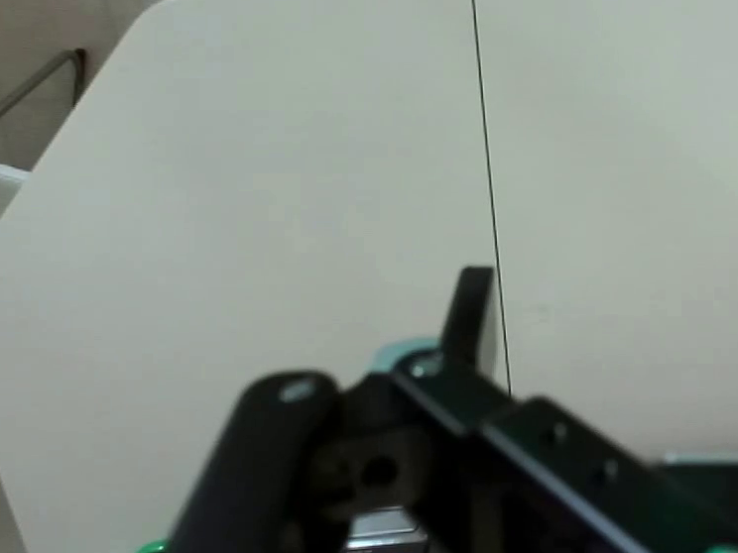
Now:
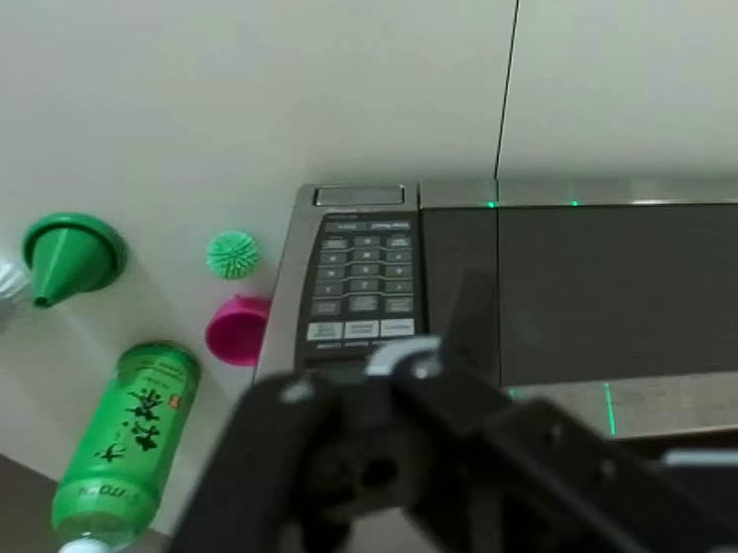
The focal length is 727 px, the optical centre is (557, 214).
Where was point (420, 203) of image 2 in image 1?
hidden
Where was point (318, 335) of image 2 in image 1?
out of view
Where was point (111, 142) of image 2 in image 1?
[183, 476]
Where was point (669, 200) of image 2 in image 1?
hidden
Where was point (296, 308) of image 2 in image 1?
out of view
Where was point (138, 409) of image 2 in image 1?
out of view
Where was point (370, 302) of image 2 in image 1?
out of view
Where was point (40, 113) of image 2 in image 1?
[129, 460]
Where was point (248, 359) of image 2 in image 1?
out of view
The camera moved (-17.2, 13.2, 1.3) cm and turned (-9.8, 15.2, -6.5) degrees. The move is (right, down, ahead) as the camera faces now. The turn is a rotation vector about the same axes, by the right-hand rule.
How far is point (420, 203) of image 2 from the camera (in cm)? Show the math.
Match in image 1: hidden, so can't triangulate
Depth by eye ≈ 54.9 cm
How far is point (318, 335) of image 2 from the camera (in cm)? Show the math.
Match in image 1: out of view, so can't triangulate
Depth by eye ≈ 40.7 cm
